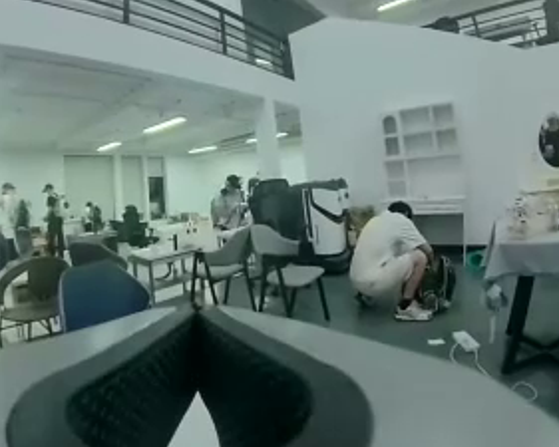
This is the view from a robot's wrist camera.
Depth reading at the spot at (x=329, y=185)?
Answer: Around 14 feet.
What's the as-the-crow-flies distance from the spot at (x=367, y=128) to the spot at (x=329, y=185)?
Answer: Around 5 feet.
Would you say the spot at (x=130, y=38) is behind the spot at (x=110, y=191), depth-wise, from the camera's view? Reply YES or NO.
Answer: NO.
